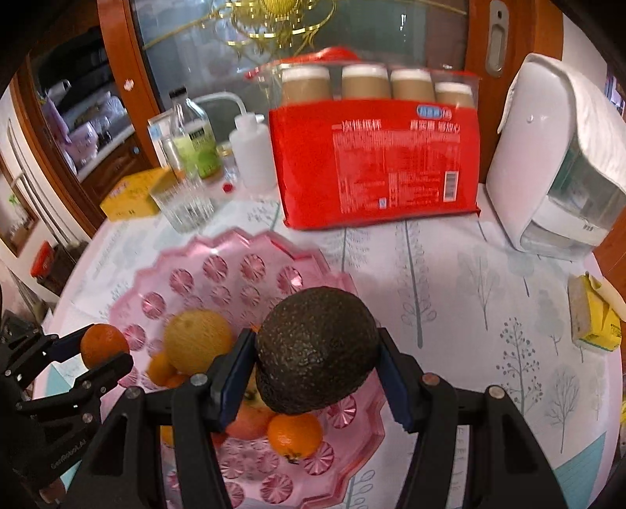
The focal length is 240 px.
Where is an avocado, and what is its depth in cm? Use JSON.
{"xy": [318, 340], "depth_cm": 9.2}
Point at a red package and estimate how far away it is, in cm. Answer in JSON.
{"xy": [353, 163], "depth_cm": 24.0}
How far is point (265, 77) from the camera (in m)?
0.204
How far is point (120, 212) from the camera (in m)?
0.369
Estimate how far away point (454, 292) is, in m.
0.247
